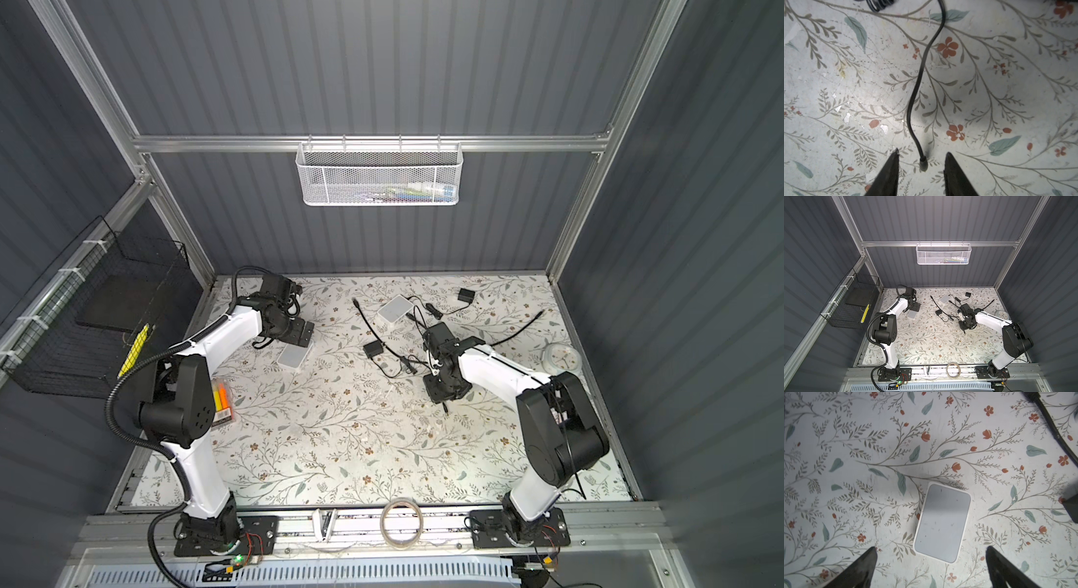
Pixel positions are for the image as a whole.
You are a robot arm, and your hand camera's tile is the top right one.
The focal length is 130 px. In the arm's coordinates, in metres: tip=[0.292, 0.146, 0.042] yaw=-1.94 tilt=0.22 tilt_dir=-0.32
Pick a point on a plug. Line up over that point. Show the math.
Plug: at (924, 164)
Going straight down, the gripper lands at: (921, 131)
Error right in the image ≈ 0.002 m
Error up in the image ≈ -0.037 m
Image right, in the arm's axes = (cos(yaw), sin(yaw)) = (cos(-1.94), sin(-1.94)) = (-0.361, -0.933)
Image up, in the arm's axes = (-sin(yaw), cos(yaw)) = (0.933, -0.361)
Move = error right × image right + error up × image up = 0.002 × (-0.361, -0.933) + (-0.037) × (0.933, -0.361) = (-0.035, 0.011) m
Target = tip + move = (0.292, 0.146) + (-0.035, 0.011) = (0.257, 0.157) m
Length of the move = √((-0.035)² + 0.011²) = 0.037 m
Lined up before the move (within 0.02 m)? 0.037 ≥ 0.02, so no
